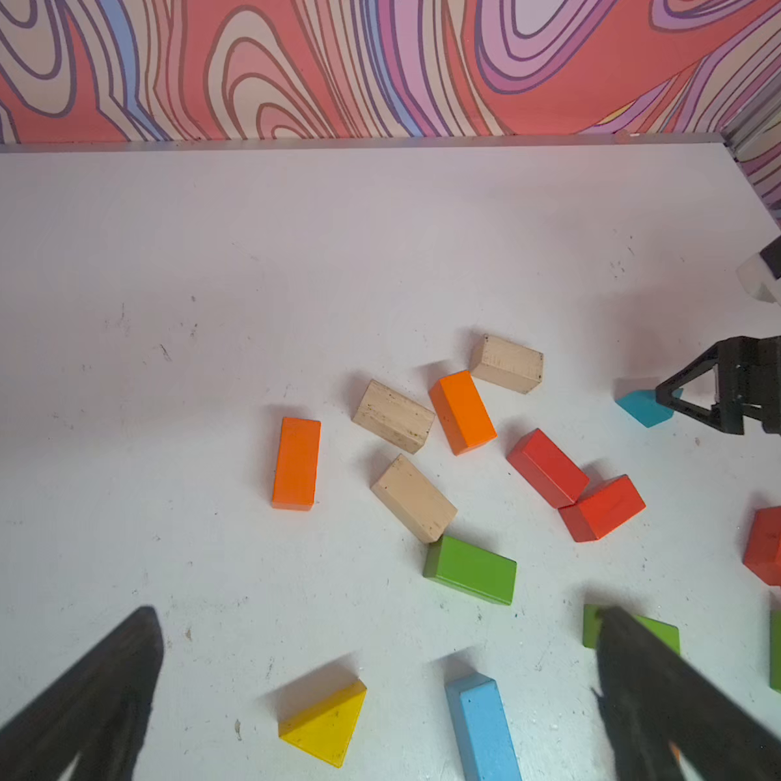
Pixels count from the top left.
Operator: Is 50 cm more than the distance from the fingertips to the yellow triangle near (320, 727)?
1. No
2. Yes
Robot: 2. Yes
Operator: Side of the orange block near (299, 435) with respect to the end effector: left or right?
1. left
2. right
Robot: 1. left
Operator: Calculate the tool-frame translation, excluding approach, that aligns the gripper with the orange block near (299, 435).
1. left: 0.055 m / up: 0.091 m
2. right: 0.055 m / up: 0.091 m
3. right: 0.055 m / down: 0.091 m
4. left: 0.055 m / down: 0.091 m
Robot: 4. left: 0.055 m / down: 0.091 m
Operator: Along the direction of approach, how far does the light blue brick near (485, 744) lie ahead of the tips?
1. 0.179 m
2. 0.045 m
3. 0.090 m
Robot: 3. 0.090 m
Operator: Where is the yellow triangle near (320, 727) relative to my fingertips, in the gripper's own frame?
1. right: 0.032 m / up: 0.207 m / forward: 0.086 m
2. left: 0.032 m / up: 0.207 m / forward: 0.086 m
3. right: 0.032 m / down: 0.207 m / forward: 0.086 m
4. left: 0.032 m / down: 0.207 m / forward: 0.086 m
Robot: 4. left: 0.032 m / down: 0.207 m / forward: 0.086 m
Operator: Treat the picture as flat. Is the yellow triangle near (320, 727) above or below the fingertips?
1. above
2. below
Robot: 2. below
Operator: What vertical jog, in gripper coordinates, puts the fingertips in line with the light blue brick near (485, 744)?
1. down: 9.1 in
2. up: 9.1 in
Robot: 1. down: 9.1 in
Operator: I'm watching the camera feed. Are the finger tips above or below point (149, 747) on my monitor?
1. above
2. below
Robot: 1. above
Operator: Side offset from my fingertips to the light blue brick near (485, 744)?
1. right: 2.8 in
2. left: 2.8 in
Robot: 1. right: 2.8 in
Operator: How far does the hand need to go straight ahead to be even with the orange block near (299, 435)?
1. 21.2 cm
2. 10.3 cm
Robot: 1. 21.2 cm
